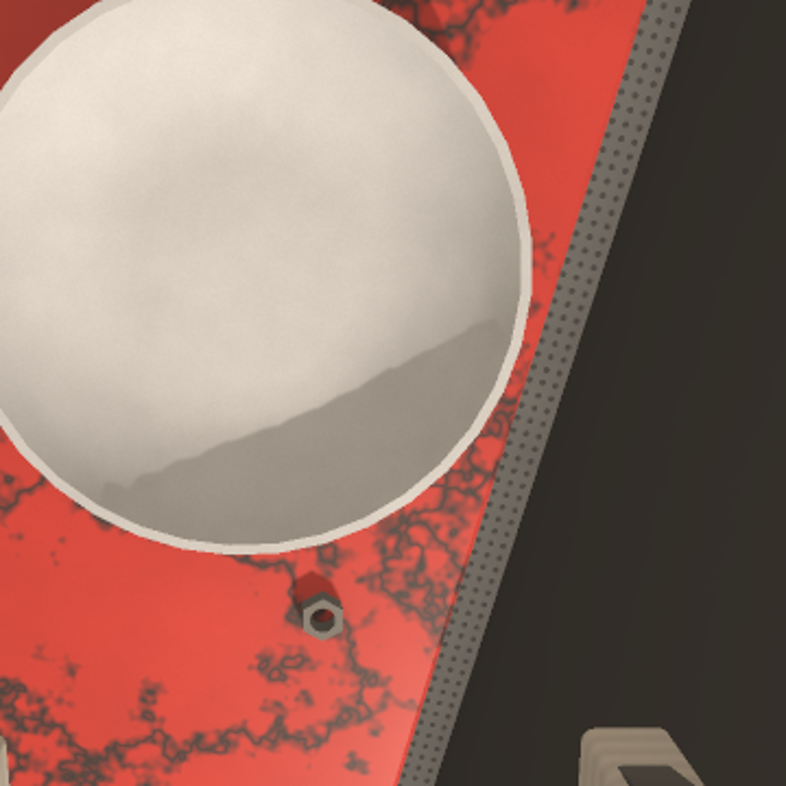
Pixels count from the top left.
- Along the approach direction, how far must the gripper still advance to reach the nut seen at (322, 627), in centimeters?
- 18.1 cm
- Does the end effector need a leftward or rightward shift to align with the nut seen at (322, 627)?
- right
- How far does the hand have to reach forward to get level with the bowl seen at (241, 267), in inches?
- 7.1 in
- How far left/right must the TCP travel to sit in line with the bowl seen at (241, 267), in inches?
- left 0.6 in
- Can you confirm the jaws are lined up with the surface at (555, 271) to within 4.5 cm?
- no
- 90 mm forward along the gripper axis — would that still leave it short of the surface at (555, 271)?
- yes
